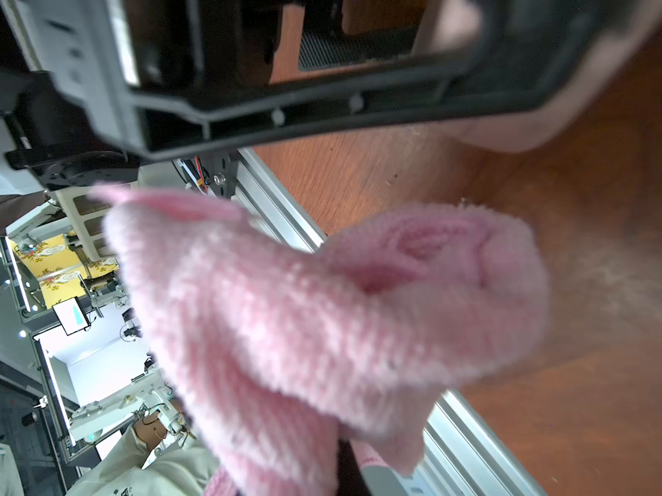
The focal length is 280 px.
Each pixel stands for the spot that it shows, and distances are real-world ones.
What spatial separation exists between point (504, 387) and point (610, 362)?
0.049 meters

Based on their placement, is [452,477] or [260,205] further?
[260,205]

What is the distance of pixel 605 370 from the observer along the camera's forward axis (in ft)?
0.380

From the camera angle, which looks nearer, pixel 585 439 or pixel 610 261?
pixel 610 261

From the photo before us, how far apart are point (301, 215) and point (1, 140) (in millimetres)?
179

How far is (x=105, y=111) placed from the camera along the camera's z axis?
0.057 m

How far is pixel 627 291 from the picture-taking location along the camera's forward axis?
0.102m

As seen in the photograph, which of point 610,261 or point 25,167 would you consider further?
point 25,167

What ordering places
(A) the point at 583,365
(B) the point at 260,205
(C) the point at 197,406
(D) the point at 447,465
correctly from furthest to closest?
(B) the point at 260,205, (D) the point at 447,465, (A) the point at 583,365, (C) the point at 197,406

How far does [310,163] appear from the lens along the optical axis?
19.2 centimetres

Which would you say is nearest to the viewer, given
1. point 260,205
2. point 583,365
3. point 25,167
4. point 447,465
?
point 583,365

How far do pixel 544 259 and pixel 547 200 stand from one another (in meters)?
0.022

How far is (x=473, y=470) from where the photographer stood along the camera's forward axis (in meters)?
0.191

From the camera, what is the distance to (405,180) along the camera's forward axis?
14.4cm

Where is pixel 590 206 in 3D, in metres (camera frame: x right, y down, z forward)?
(0.086, -0.013, 0.100)

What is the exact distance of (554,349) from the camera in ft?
0.412

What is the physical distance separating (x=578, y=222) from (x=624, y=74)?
0.042 m

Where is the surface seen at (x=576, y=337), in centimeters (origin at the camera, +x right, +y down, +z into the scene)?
(9.7, 3.3, 11.8)

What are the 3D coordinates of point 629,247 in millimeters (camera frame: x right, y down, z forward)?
(96, 0, 98)

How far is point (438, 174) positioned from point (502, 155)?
25 millimetres

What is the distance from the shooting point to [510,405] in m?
0.152

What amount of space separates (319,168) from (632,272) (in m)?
0.149

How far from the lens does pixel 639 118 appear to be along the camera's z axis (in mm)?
85
